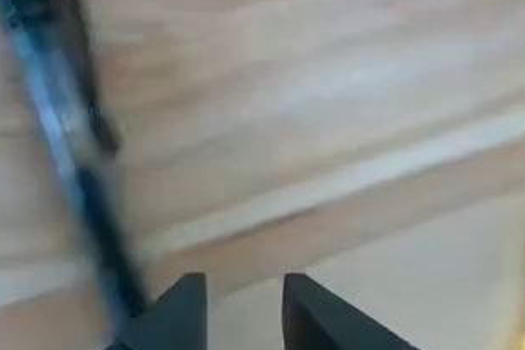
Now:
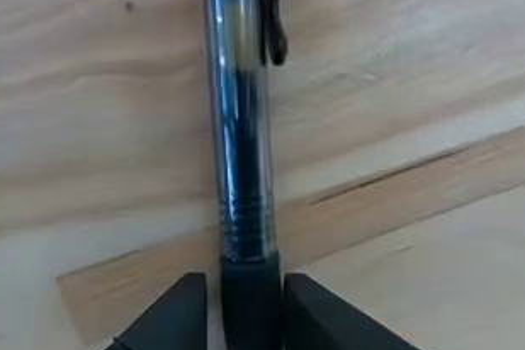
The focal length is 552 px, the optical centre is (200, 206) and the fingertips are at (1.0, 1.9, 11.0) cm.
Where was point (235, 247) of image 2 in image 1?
[110, 300]
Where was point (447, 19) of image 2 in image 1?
[301, 94]
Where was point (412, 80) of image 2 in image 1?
[272, 147]
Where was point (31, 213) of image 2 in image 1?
out of view
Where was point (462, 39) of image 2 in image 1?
[316, 111]
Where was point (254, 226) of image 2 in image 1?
[124, 281]
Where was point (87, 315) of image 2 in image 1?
out of view
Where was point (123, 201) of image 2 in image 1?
[3, 255]
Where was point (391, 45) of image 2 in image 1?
[253, 115]
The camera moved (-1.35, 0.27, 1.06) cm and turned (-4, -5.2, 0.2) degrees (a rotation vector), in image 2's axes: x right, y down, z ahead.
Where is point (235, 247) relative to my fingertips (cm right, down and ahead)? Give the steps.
Match in image 1: (110, 300)
Lens distortion: small
With the camera's turn undone = (110, 300) rotated by (4, 5.2, -0.2) degrees = (162, 260)
Parallax in x = 162 - 235 = -73 px
Pixels from centre = 162 - 200 = -38 px
Depth = (focal length · move right - pixels from centre · move ahead) / parallax = (552 · (-1.35) - (-38) · 1.06) / (-73) = (-745.2 - (-40.28)) / (-73) = -704.92 / (-73) = 9.7 cm
Right of the camera = (x - centre x) · depth / focal length = (235 - 200) · 9.7 / 552 = 0.6 cm
Down from the camera = (y - centre y) · depth / focal length = (247 - 206) · 9.7 / 552 = 0.7 cm
Offset = (right, down, depth) - fingertips = (0.6, 0.7, 9.7) - (1.0, 1.9, 11.0) = (-0.4, -1.2, -1.3) cm
Would the fingertips close on that exact spot? maybe
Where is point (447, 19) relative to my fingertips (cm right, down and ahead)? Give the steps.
Match in image 1: (301, 94)
Lens distortion: small
With the camera's turn undone = (301, 94) rotated by (4, 5.2, -0.2) degrees = (356, 50)
Parallax in x = 356 - 447 = -91 px
Pixels from centre = 356 - 200 = 156 px
Depth = (focal length · move right - pixels from centre · move ahead) / parallax = (552 · (-1.35) - 156 · 1.06) / (-91) = (-745.2 - 165.36) / (-91) = -910.56 / (-91) = 10.0 cm
Right of the camera = (x - centre x) · depth / focal length = (447 - 200) · 10.0 / 552 = 4.5 cm
Down from the camera = (y - centre y) · depth / focal length = (19 - 206) · 10.0 / 552 = -3.4 cm
Offset = (right, down, depth) - fingertips = (4.5, -3.4, 10.0) - (1.0, 1.9, 11.0) = (3.5, -5.3, -1.0) cm
Would the fingertips close on that exact spot? no
